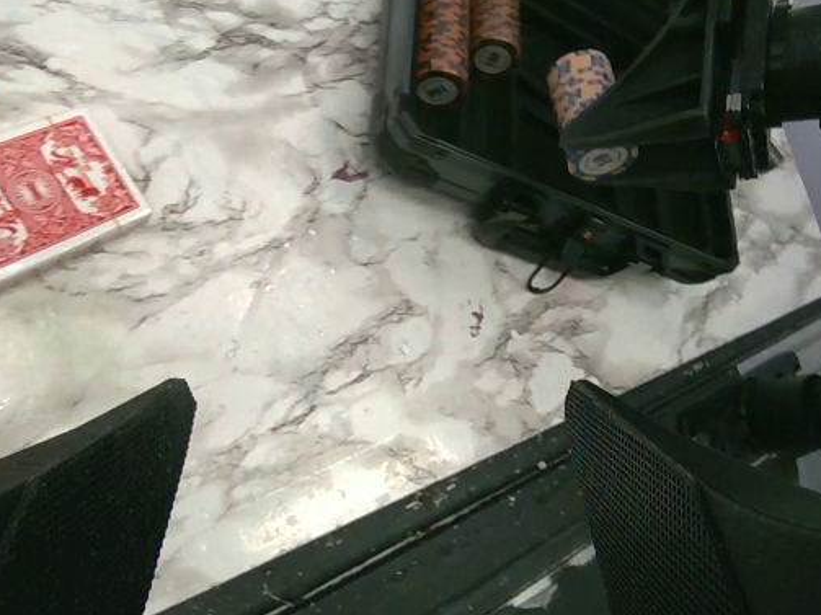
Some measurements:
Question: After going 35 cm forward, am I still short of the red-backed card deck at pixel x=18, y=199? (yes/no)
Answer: no

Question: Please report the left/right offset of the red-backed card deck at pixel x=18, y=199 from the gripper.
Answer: left: 18.0 cm

